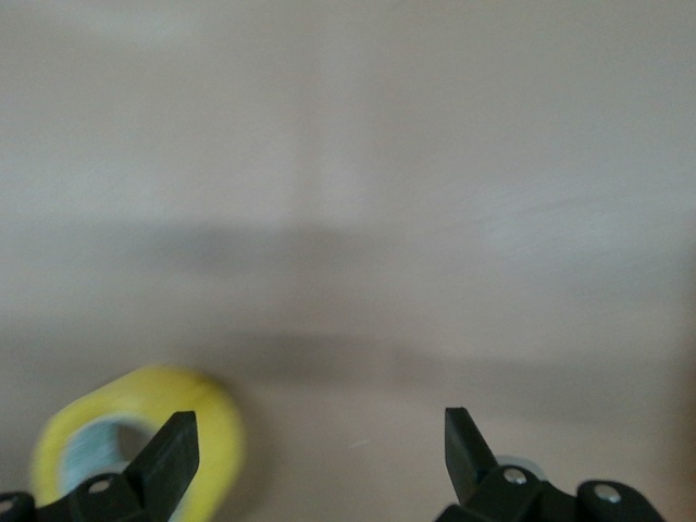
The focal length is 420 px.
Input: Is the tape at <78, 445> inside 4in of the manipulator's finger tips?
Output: No.
